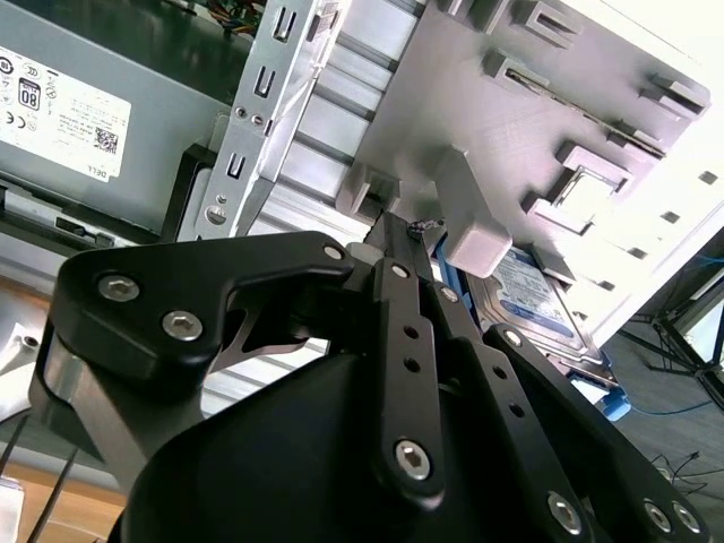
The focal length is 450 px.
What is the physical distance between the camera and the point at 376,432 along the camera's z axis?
2.58 inches

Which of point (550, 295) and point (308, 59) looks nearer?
point (308, 59)

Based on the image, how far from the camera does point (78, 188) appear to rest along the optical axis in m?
0.214

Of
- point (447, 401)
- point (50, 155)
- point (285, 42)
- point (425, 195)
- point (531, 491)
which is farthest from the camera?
point (425, 195)

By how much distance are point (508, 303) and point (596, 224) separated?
14.4cm

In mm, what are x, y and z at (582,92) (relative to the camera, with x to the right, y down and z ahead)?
(161, -129, 323)

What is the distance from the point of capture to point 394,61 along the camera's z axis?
1.063ft

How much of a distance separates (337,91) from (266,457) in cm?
31.7

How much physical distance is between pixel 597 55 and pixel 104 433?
1.185 feet

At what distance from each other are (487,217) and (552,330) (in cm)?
9.9

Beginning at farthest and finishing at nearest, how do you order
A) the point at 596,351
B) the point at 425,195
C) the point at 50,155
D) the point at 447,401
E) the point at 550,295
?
the point at 425,195 → the point at 550,295 → the point at 596,351 → the point at 50,155 → the point at 447,401

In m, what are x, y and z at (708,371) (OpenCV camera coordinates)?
(0.853, 0.251, 1.084)

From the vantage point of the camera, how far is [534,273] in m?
0.353

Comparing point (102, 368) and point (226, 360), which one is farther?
point (226, 360)

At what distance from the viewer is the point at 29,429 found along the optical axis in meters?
0.562

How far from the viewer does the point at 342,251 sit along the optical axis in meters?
0.119

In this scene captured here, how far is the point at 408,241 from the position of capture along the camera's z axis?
14.9 centimetres

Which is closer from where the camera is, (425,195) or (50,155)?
(50,155)

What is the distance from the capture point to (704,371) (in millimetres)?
1086

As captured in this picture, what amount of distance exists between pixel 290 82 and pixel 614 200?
0.987 ft

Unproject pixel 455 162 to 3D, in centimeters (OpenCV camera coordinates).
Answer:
(7.0, -7.9, 33.2)

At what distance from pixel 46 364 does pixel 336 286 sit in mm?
61

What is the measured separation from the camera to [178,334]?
72 millimetres
